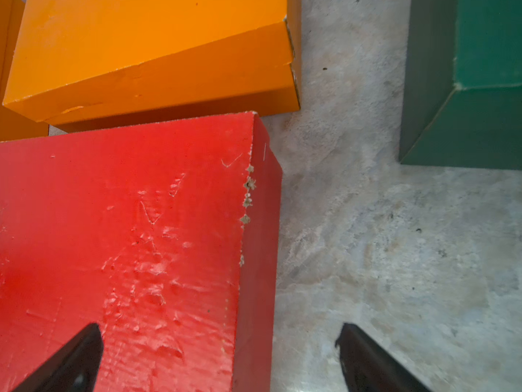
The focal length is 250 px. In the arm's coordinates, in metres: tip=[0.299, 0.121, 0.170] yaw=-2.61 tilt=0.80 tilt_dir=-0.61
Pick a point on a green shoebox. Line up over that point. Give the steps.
Green shoebox: pixel (499, 93)
Going straight down, the gripper lands at: (293, 294)
Error right in the image: about 0.117 m
Error up in the image: about 0.098 m
Image right, in the arm's axes = (cos(yaw), sin(yaw)) = (cos(-2.61), sin(-2.61)) = (-0.862, -0.507)
Image up, in the arm's axes = (-sin(yaw), cos(yaw)) = (0.507, -0.862)
Move = error right * image right + error up * image up = 0.117 * (-0.862, -0.507) + 0.098 * (0.507, -0.862) = (-0.051, -0.144) m
Goal = tip + move = (0.299, 0.121) + (-0.051, -0.144) = (0.248, -0.023) m
Length of the move = sqrt((-0.051)^2 + (-0.144)^2) = 0.153 m
Lined up to begin with (within 0.02 m)? 0.153 >= 0.02, so no
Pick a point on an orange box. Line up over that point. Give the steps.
Orange box: pixel (151, 49)
Going straight down, the gripper lands at: (293, 294)
Error right in the image: about -0.088 m
Error up in the image: about 0.188 m
Image right, in the arm's axes = (cos(yaw), sin(yaw)) = (cos(-2.61), sin(-2.61)) = (-0.862, -0.507)
Image up, in the arm's axes = (-sin(yaw), cos(yaw)) = (0.507, -0.862)
Move = error right * image right + error up * image up = -0.088 * (-0.862, -0.507) + 0.188 * (0.507, -0.862) = (0.171, -0.117) m
Goal = tip + move = (0.299, 0.121) + (0.171, -0.117) = (0.470, 0.004) m
Length of the move = sqrt(0.171^2 + (-0.117)^2) = 0.207 m
Lined up to begin with (within 0.02 m)? 0.207 >= 0.02, so no
